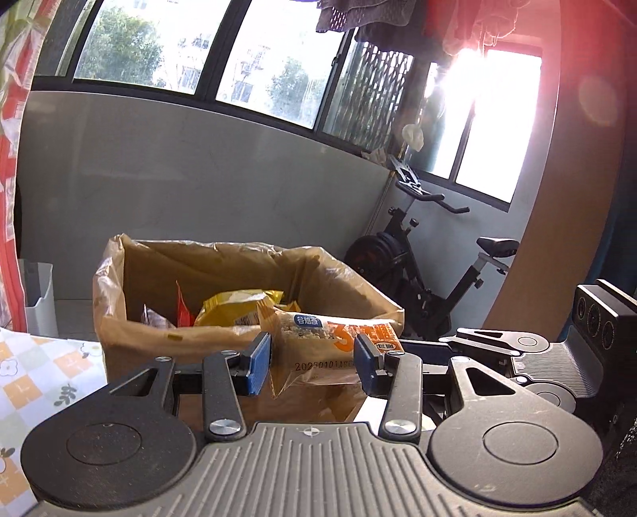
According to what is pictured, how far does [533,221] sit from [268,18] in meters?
1.645

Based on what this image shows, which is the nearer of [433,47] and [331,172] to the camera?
[433,47]

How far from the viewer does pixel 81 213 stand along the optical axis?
40.39 inches

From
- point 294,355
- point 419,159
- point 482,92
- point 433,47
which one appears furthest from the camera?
point 419,159

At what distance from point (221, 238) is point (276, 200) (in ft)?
1.197

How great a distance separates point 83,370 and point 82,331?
3.228 feet

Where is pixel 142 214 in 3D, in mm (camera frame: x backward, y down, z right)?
(-1223, -258, -793)

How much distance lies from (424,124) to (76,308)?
256.6 cm

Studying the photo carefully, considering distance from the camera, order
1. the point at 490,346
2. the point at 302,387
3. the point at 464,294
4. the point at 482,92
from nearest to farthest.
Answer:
the point at 490,346 < the point at 302,387 < the point at 464,294 < the point at 482,92

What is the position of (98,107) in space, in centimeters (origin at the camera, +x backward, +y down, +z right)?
(-87.9, -68.8, -90.4)

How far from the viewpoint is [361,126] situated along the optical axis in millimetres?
1944

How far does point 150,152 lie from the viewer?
1121 millimetres

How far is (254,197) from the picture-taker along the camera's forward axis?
1.540 m

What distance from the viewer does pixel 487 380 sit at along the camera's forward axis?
81mm

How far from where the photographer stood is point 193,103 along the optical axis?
1.218 meters

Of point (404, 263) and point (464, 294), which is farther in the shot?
point (404, 263)

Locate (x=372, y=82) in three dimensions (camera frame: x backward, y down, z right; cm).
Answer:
(-185.1, -138.0, 44.8)

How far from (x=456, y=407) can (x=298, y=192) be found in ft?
5.544

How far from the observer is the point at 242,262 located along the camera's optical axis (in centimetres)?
39.7

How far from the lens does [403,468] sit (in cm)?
4.7

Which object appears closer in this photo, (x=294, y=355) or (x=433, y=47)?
(x=294, y=355)

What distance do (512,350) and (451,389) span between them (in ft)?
0.534

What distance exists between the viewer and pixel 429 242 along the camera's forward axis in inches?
71.58
